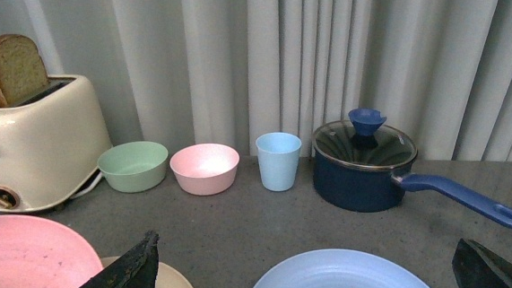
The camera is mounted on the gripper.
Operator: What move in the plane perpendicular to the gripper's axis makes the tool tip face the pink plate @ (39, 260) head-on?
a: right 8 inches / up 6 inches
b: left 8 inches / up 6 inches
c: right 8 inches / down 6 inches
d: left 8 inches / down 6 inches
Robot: d
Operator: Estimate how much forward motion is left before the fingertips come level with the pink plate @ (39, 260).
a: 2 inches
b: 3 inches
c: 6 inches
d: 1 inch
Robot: c
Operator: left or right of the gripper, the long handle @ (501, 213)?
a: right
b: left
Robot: a
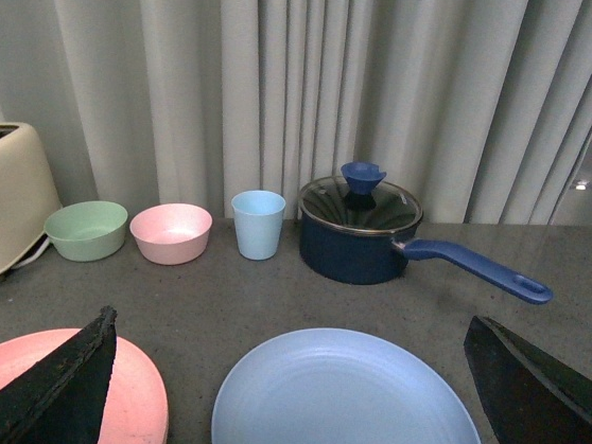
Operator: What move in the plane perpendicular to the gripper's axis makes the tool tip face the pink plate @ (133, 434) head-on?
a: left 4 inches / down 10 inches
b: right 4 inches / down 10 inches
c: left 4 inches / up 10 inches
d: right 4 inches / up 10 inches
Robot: a
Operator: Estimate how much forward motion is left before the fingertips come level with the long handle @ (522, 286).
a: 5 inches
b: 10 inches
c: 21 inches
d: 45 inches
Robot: b
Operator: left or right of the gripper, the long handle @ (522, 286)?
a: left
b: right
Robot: b
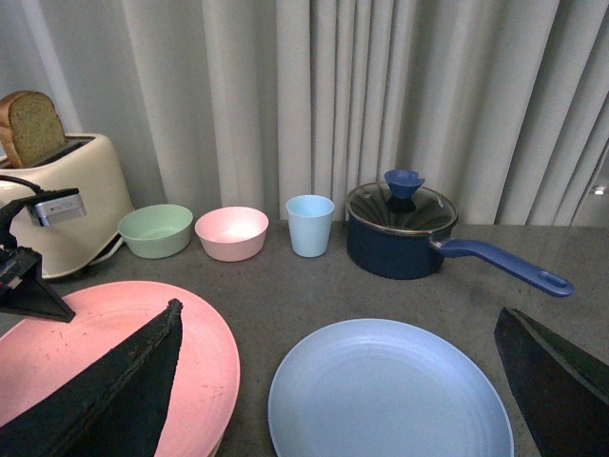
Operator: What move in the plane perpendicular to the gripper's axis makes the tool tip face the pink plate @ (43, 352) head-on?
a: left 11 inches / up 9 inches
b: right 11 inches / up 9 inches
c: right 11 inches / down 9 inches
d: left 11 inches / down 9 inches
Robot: d
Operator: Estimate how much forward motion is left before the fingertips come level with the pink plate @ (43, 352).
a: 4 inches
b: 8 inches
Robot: b
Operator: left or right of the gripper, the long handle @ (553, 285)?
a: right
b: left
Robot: a
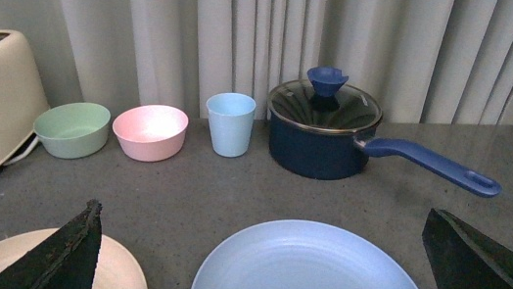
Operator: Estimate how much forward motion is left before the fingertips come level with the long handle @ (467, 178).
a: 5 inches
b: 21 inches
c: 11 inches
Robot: c
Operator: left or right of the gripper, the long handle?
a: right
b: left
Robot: a
